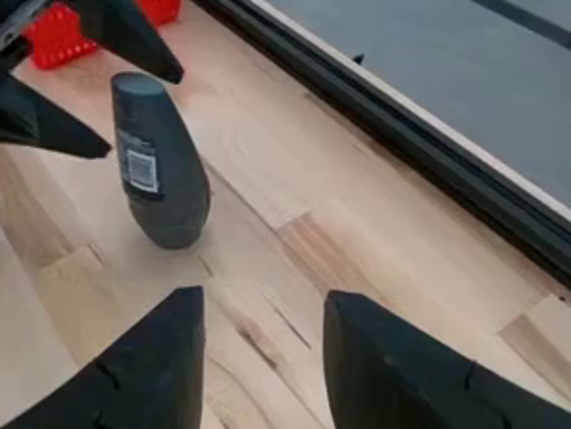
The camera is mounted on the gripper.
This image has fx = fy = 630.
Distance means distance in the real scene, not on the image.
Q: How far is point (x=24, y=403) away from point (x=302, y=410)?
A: Roughly 5.3 in.
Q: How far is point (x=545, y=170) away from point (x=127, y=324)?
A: Roughly 58.0 in.
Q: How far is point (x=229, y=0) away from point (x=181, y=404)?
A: Roughly 18.5 in.
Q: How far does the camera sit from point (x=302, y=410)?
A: Roughly 11.6 in.
